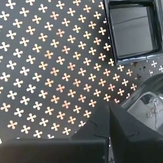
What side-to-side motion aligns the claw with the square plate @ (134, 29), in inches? right 1.2in
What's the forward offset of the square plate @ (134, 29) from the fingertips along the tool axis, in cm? 6.3cm
